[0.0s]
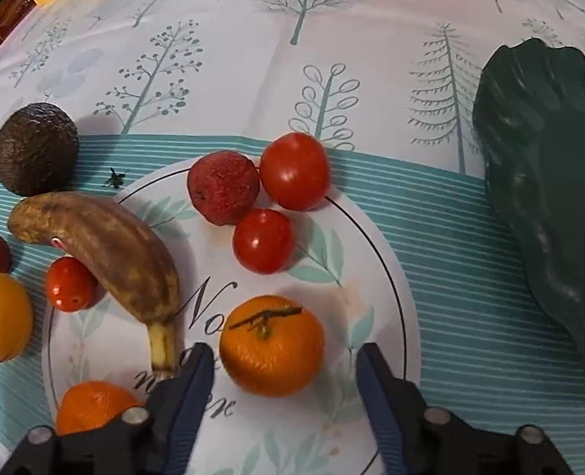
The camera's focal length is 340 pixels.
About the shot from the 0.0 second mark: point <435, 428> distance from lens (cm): 6.7
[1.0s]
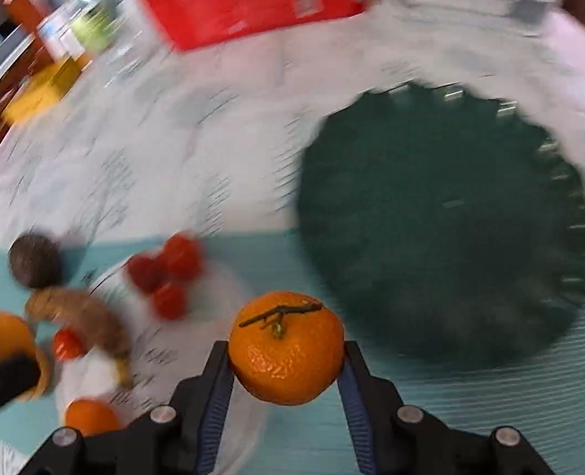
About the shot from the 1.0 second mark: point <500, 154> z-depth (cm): 24.0
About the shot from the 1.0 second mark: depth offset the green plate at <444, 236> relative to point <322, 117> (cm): -8.7
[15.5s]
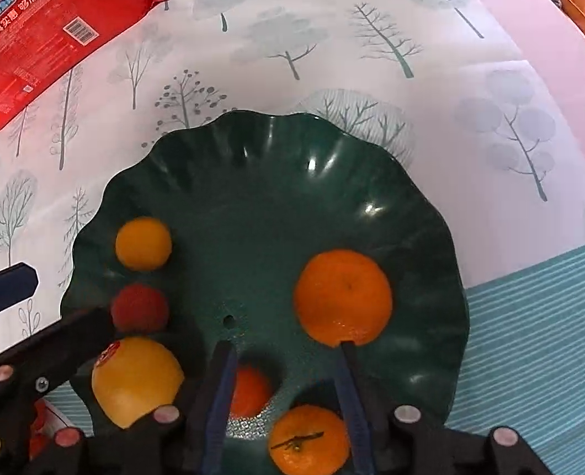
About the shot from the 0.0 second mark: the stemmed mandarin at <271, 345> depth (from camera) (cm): 11.2
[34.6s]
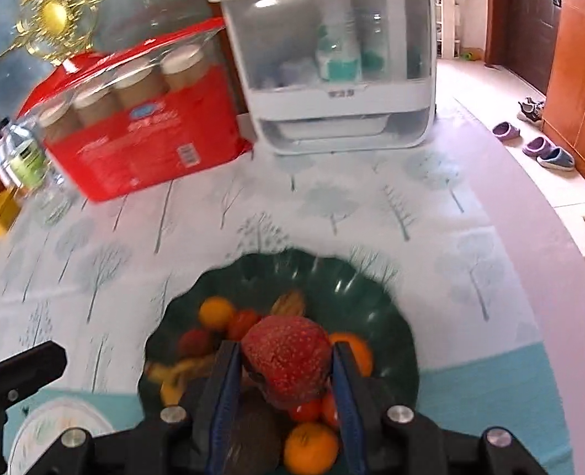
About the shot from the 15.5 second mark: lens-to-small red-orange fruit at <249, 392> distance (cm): 15.5
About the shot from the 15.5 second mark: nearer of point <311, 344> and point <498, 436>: point <498, 436>
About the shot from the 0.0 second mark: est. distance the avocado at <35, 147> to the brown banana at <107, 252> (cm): 8.9
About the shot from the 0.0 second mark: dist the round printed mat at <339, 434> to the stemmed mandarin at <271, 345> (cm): 5.5
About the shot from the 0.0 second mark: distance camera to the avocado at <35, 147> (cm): 14.7
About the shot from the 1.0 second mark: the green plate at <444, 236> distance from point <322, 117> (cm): 16.3
